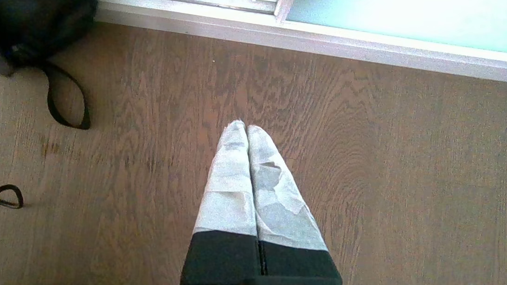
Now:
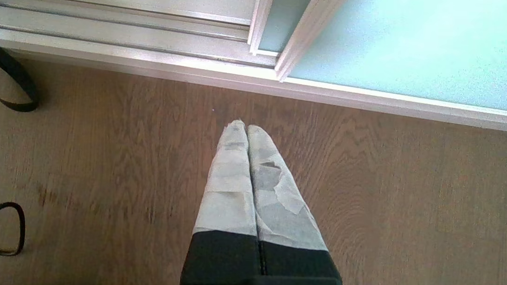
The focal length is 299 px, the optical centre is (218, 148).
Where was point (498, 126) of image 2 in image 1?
[495, 75]
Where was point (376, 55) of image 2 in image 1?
out of view
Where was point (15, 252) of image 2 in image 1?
[17, 206]
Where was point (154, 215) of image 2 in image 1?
[155, 164]
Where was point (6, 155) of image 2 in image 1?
[8, 106]
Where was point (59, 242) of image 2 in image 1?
[61, 191]
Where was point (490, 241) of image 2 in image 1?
[487, 189]
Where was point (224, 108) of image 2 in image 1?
[225, 59]
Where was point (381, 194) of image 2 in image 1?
[380, 143]
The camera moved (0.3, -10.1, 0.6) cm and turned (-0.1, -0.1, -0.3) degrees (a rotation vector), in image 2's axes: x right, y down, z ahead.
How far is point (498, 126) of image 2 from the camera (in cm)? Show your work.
In image 1: (495, 75)
Lens distortion: small
Without the rotation = (495, 75) rotated by (0.1, 0.1, 0.3) degrees = (496, 76)
Parallax in y = 76 - 126 = -50 px
Pixels from centre = 76 - 148 = -72 px
Depth = (focal length × move down - pixels from centre × move ahead) / parallax = (299 × (-10.1) - (-72) × 0.6) / (-50) = (-3019.9 - (-43.2)) / (-50) = -2976.7 / (-50) = 59.5 cm
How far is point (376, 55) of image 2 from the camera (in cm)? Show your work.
In image 1: out of view, so can't triangulate
Depth by eye ≈ 36.6 cm
